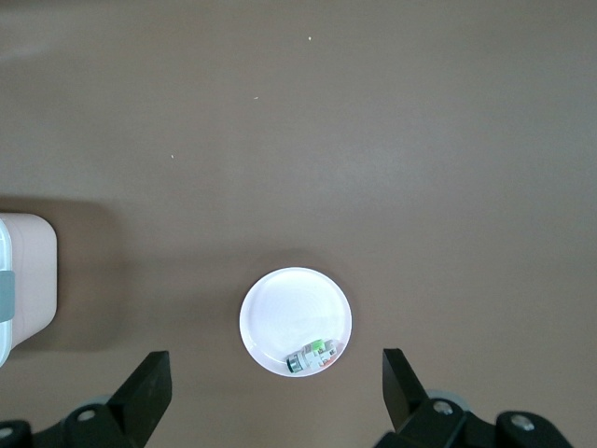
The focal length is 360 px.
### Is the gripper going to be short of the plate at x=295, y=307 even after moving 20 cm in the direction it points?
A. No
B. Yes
B. Yes

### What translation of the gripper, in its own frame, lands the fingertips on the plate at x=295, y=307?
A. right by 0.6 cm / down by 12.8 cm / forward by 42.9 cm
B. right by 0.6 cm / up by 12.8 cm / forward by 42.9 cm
A. right by 0.6 cm / down by 12.8 cm / forward by 42.9 cm

